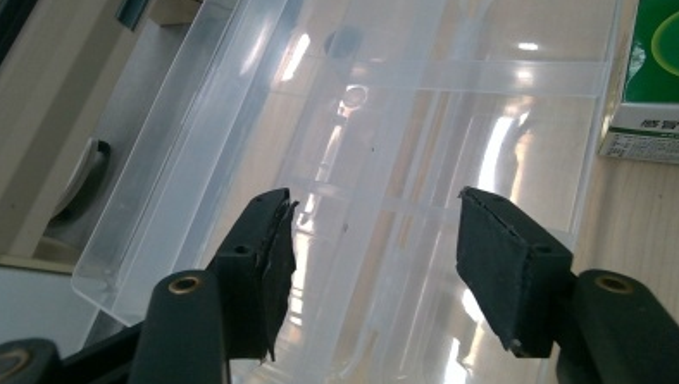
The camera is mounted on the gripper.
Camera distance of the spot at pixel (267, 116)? 457 mm.
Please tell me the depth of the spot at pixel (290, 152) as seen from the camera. 424 mm.
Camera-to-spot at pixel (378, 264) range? 336 mm.
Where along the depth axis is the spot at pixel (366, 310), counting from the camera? 326 mm.
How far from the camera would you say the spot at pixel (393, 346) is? 306 mm.
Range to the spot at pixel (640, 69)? 220 mm.
